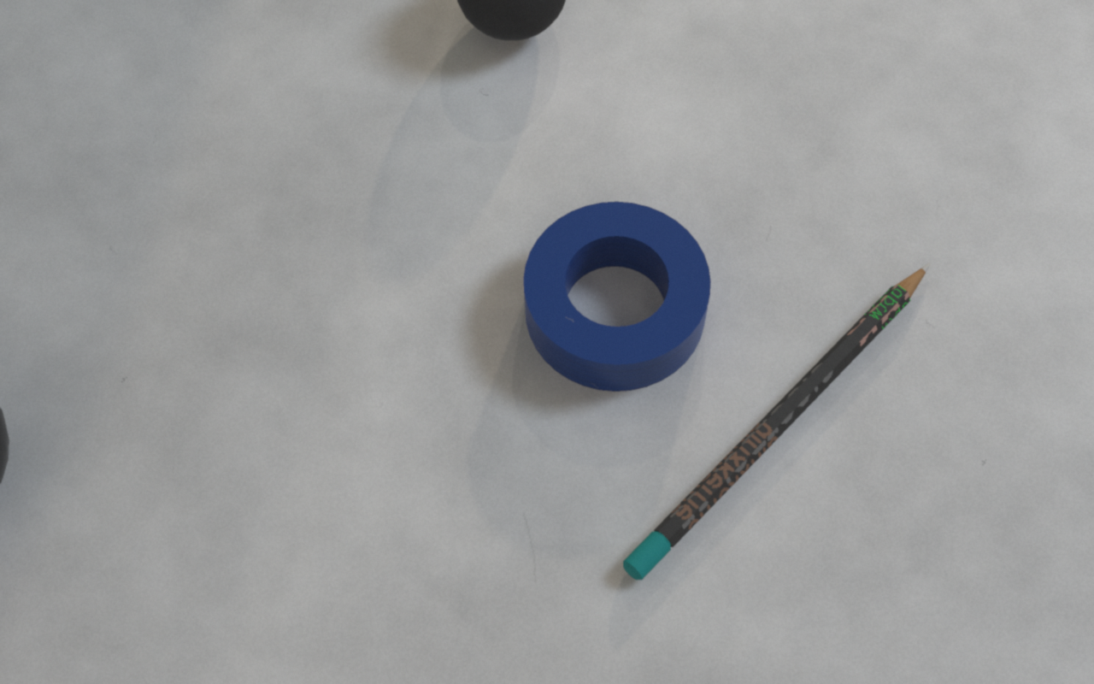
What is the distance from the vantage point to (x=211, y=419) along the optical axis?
0.423 metres

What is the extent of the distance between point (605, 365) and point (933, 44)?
18.1 cm

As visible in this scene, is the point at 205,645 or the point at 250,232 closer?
the point at 205,645

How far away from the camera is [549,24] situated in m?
0.474

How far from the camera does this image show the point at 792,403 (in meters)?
0.415

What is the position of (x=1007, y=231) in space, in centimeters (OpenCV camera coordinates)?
(15.1, -3.6, 45.0)

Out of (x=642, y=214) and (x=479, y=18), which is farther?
(x=479, y=18)

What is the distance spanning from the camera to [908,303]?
434mm

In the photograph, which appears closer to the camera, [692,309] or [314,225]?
[692,309]

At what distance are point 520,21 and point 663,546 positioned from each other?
0.186 metres

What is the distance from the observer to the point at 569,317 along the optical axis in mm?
416

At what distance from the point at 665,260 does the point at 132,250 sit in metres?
0.175

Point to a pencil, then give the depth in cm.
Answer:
(769, 428), 41.1 cm

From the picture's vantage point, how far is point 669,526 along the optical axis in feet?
1.306

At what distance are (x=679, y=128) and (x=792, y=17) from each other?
0.211ft

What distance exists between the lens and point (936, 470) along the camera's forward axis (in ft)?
1.353

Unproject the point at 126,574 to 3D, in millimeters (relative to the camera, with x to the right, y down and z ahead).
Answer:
(-123, 68, 401)

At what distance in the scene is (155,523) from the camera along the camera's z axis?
408 millimetres
